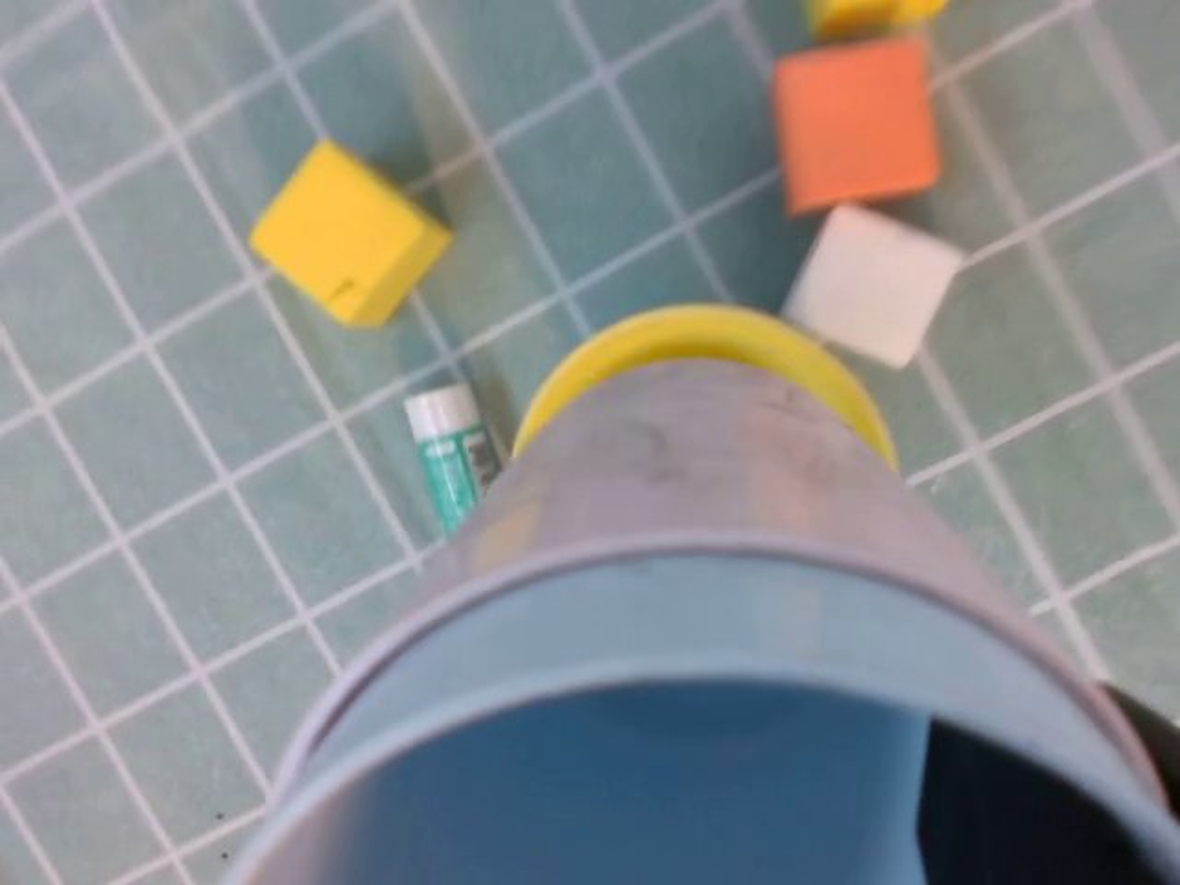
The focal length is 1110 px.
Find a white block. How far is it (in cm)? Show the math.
Position in the image: (874, 281)
Edge pixels: (812, 253), (934, 314)
Size in pixels = sqrt((934 - 812)^2 + (314 - 253)^2) = 136 px
Real size: about 3.4 cm
Depth = focal length * real size / size in pixels = 1110 * 3.4 / 136 = 27.8 cm
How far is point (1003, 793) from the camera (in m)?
0.091
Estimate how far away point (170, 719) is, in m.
0.350
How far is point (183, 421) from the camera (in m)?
0.339
